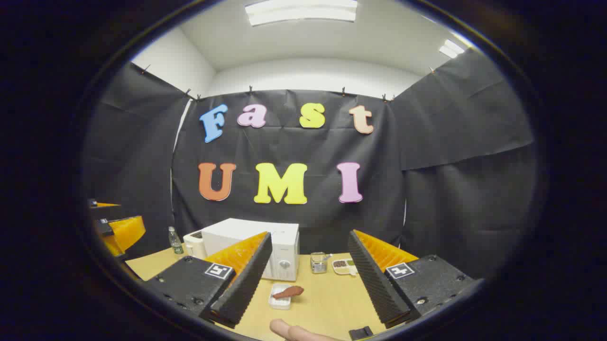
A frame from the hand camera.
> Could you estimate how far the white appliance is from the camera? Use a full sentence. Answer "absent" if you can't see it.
The z-distance from the camera to the white appliance is 454 mm.
